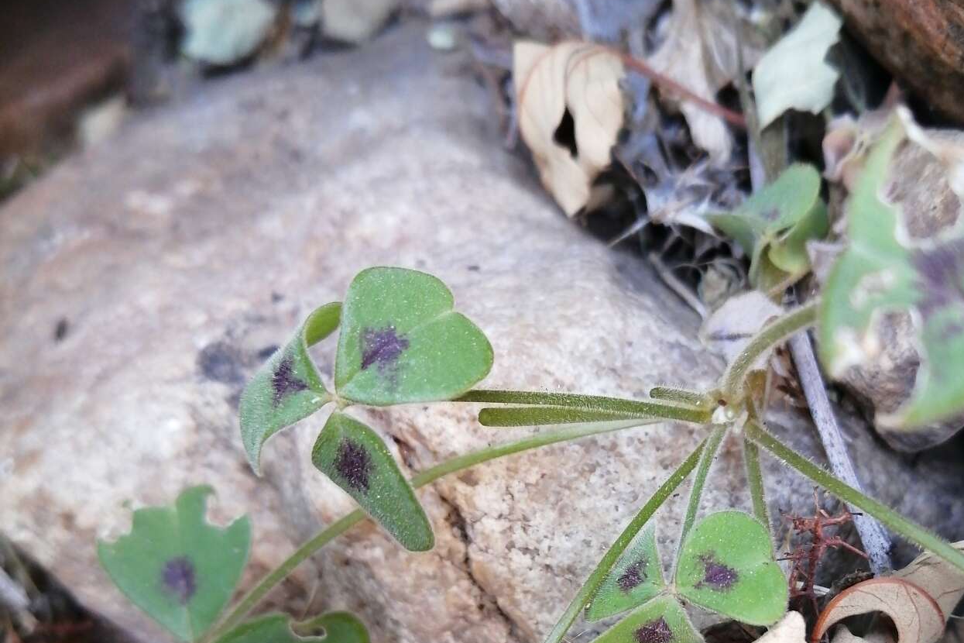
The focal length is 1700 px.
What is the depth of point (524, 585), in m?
0.143
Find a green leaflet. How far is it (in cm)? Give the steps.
Position in the image: (931, 291)
Opposite edges: (893, 120), (960, 415)
Size in the image = √((960 − 893)² + (415 − 120)²) = 303 px
True size ≈ 1.8 cm
Distance = focal length × true size / size in the image = 1700 × 1.8 / 303 = 10.1 cm
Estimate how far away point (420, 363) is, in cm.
12.7
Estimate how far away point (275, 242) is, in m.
0.174
